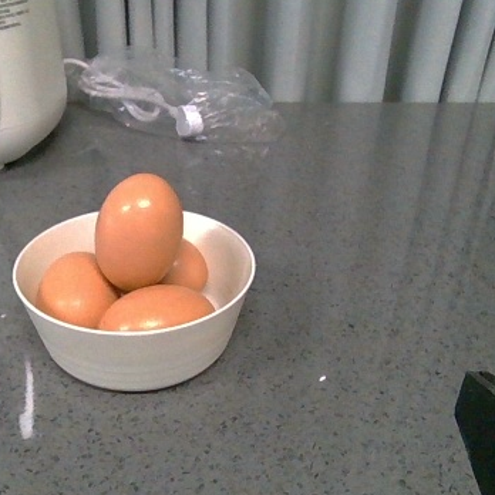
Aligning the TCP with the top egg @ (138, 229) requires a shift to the left.
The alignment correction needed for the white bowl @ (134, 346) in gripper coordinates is 0.023 m to the left and 0.079 m down.
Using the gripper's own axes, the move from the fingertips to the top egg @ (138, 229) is 0.023 m to the left, 0.048 m down and 0.155 m forward.
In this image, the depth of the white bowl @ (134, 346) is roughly 0.235 m.
